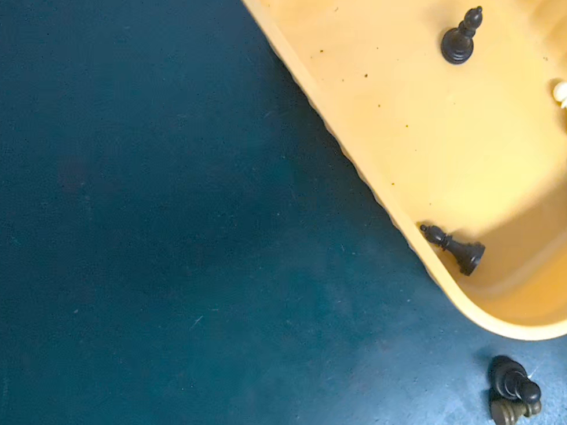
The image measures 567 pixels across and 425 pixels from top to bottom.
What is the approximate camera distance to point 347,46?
0.23 meters

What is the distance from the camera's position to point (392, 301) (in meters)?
0.21

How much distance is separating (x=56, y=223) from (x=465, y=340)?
230 mm

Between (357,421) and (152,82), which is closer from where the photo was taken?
(357,421)

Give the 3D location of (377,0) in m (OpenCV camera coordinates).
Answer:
(0.057, -0.116, 0.234)

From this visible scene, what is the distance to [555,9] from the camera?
203 millimetres

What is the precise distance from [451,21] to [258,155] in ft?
0.45

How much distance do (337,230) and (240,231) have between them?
54 millimetres

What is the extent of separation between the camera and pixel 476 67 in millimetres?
221

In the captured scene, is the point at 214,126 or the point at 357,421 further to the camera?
the point at 214,126

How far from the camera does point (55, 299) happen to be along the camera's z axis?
0.24 m

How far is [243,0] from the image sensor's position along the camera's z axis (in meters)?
0.18

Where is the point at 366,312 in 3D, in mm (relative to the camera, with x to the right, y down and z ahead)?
(48, 54, 214)

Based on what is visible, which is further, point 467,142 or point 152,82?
point 152,82

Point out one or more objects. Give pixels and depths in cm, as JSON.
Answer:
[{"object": "storage box", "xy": [438, 144], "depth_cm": 21.6}]

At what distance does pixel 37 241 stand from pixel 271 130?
0.434 feet

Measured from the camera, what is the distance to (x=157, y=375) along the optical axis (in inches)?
8.82

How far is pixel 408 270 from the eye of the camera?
21.5 cm
